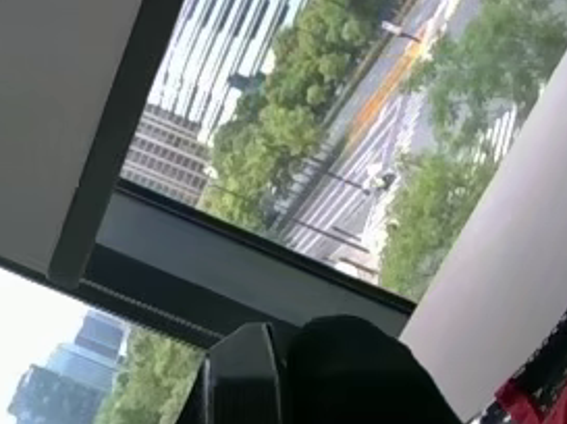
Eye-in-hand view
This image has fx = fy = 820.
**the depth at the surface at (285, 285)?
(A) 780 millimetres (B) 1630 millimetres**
(A)

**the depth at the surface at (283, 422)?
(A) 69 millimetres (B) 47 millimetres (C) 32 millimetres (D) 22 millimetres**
(A)

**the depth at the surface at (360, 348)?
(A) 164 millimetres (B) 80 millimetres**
(B)

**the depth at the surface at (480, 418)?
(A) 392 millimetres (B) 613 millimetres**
(A)

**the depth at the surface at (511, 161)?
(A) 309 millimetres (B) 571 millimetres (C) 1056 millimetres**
(B)

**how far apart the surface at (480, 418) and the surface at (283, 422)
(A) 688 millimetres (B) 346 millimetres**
(B)

